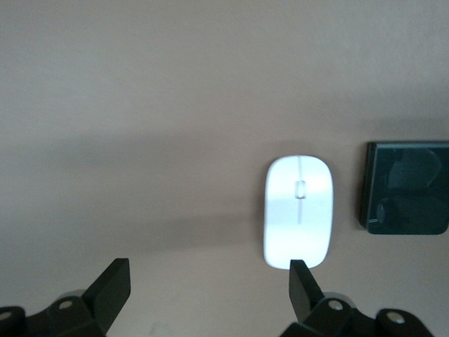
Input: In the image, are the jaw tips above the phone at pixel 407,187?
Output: No.
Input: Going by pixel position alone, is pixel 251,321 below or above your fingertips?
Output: Below.
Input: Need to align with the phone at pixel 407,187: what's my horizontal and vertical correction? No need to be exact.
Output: 167 millimetres to the right, 42 millimetres up.
